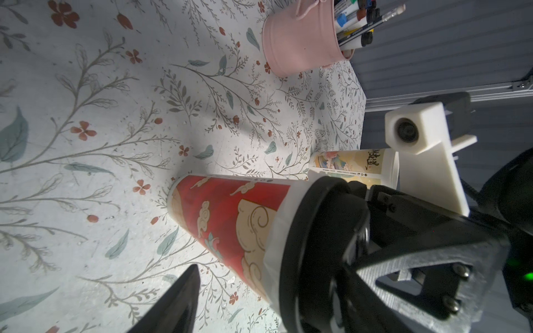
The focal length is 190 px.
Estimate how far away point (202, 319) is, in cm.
25.0
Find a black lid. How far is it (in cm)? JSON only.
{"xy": [367, 37], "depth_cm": 23.0}
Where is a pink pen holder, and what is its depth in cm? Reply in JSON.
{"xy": [300, 45], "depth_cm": 26.4}
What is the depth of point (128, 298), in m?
0.18
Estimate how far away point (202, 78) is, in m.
0.23
